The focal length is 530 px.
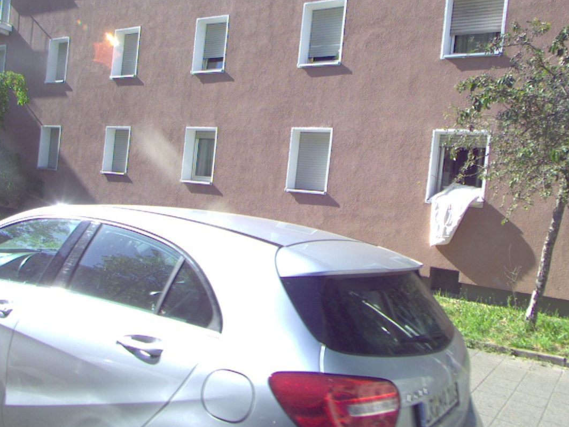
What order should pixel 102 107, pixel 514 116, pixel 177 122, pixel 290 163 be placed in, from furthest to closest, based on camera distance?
1. pixel 102 107
2. pixel 177 122
3. pixel 290 163
4. pixel 514 116

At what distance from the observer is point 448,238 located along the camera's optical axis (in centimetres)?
997

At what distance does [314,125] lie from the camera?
11830 mm

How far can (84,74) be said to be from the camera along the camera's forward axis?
16.4 metres

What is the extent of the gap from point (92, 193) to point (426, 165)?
10.2 meters

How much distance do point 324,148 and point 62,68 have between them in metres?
10.5

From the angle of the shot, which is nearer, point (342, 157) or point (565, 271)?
point (565, 271)

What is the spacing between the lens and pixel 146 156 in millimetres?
14738

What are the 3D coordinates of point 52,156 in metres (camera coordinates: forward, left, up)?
(17.69, 7.82, 1.85)

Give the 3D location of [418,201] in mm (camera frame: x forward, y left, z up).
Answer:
(10488, -2649, 226)

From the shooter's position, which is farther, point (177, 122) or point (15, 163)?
point (15, 163)

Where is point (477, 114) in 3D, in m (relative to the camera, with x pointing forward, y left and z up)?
(6.75, -2.46, 1.21)

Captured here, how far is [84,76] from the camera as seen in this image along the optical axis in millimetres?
16371

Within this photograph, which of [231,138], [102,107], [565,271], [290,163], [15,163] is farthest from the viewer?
[15,163]

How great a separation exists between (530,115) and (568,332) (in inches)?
122

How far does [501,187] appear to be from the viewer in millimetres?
8022

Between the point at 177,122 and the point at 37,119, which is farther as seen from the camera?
the point at 37,119

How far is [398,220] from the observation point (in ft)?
35.0

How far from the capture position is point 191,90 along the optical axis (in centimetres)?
1394

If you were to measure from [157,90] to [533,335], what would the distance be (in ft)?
36.9

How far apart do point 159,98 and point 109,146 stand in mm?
2498

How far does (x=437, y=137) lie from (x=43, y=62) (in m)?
13.6

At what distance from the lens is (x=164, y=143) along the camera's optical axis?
14.4 metres
